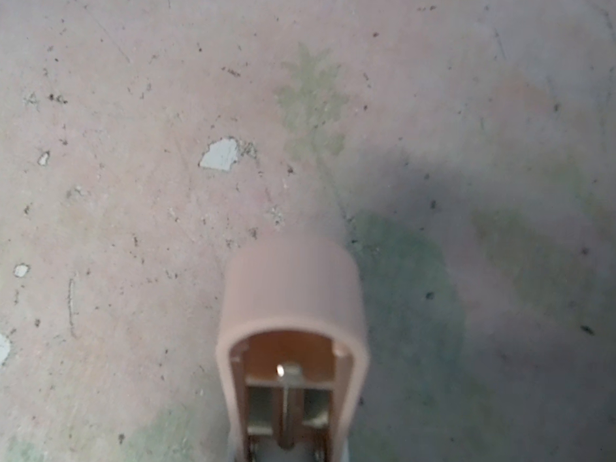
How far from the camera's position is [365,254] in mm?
133

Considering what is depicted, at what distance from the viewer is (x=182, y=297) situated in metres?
0.128

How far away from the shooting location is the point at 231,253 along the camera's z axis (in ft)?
0.430

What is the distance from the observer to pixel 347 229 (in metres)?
0.135

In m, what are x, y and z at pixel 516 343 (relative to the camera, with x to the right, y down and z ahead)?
(0.052, 0.028, 0.131)

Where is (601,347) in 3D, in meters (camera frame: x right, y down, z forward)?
(0.071, 0.028, 0.132)

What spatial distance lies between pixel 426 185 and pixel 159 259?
0.262 ft

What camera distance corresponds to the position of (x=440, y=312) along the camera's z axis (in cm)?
13.1

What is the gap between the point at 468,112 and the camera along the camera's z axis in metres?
0.143

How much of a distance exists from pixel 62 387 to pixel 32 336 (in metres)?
0.018

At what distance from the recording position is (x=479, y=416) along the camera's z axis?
12.7 centimetres

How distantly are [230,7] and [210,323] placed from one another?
9.6 cm

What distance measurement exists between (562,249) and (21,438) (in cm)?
16.2

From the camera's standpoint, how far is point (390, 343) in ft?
0.423

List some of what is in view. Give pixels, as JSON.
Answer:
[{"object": "opened pink stapler", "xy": [294, 325]}]
